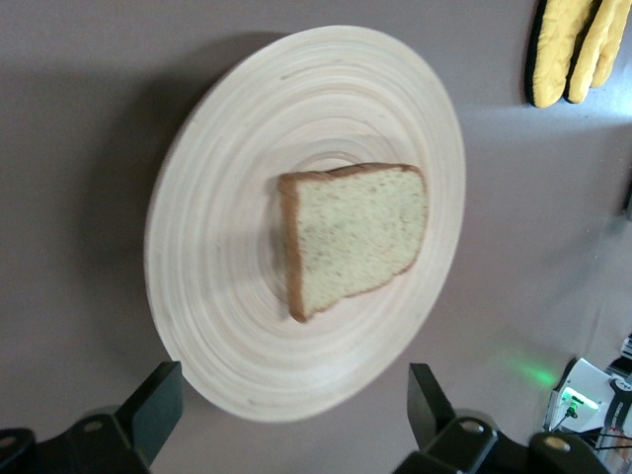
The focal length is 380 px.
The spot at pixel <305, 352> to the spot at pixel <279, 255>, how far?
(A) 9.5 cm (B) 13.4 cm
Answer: (A) 9.5 cm
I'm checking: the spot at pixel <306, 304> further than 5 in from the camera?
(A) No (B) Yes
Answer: (B) Yes
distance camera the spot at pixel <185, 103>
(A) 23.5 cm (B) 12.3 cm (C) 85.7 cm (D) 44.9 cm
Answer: (A) 23.5 cm
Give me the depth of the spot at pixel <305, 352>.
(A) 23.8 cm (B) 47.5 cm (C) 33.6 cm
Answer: (C) 33.6 cm
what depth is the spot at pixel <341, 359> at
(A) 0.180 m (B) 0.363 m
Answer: (B) 0.363 m
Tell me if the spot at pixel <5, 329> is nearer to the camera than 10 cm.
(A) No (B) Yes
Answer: (A) No
